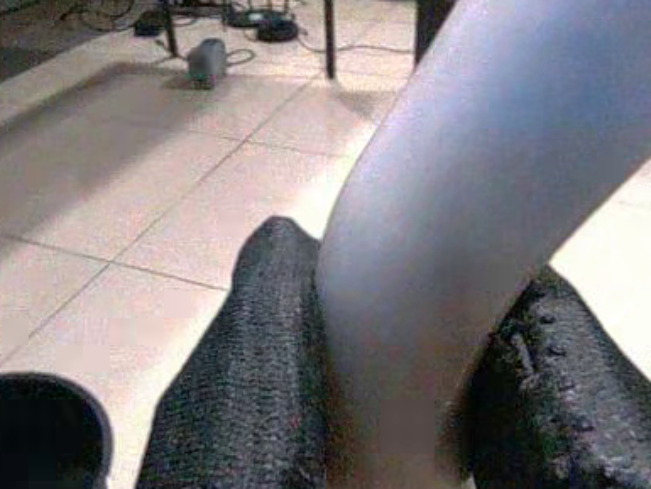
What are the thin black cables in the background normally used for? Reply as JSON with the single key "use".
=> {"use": "carrying electrical power or data"}
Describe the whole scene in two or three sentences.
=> The view looks over a floor of pale square tiles, with dark upright legs, black cables and a small grey box in the background. In front are two dark, rough-textured shapes with a large, smooth, pale bluish-grey shape between them. Part of a dark rounded object shows at the lower left.
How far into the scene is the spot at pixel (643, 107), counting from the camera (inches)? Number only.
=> 2.4
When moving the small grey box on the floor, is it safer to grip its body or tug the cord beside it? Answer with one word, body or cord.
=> Body
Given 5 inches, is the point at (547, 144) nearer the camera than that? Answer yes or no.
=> Yes
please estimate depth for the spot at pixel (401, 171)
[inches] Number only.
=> 2.7
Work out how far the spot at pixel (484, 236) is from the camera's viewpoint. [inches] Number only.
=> 2.5
